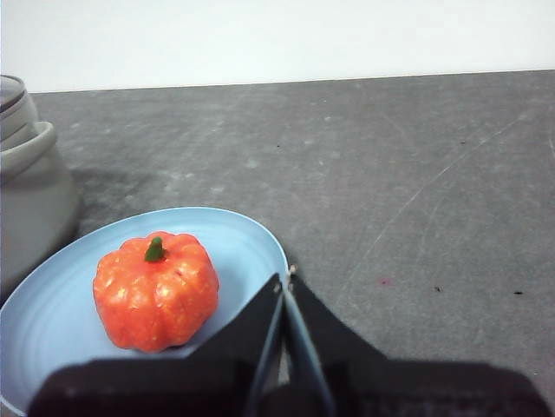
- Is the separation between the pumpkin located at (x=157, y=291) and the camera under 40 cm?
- yes
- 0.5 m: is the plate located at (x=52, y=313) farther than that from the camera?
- no
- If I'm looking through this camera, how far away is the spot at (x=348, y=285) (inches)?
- around 11.5 in
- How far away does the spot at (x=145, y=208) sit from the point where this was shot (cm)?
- around 41.0 cm
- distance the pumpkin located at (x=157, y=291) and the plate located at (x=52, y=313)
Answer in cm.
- around 11.8 cm
